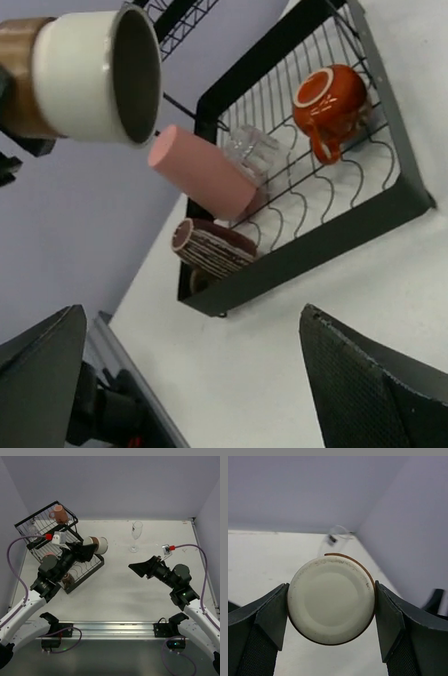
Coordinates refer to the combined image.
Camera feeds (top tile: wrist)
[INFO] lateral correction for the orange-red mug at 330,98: right by 14.0 centimeters
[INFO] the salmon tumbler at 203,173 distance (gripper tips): 42.3 centimeters
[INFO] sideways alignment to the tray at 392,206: right by 17.0 centimeters
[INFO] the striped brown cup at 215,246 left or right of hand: right
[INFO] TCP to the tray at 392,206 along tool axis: 19.2 centimeters
